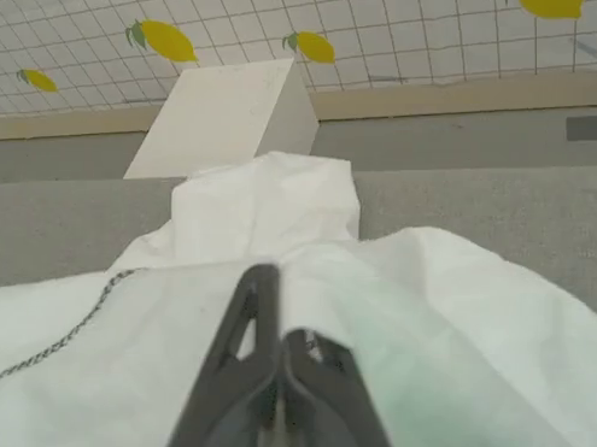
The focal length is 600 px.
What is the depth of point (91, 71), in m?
1.132
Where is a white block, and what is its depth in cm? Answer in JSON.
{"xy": [239, 116], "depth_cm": 92.2}
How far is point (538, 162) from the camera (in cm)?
83.8
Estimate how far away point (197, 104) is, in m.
0.981
